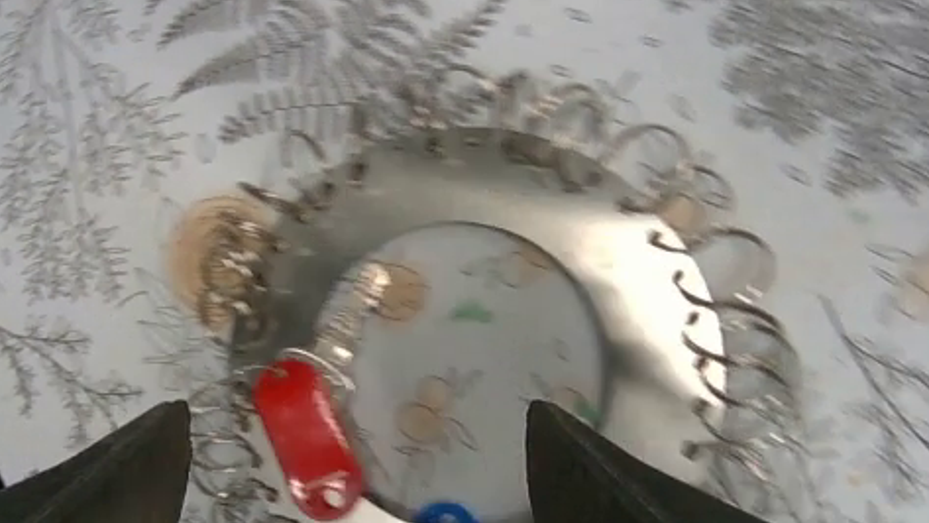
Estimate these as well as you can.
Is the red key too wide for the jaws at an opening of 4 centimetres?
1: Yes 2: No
2
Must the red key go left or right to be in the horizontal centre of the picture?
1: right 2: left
1
